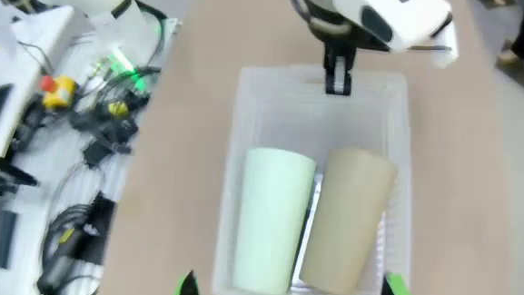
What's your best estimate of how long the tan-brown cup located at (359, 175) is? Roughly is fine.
154 millimeters

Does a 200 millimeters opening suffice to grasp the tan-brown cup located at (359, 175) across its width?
Yes

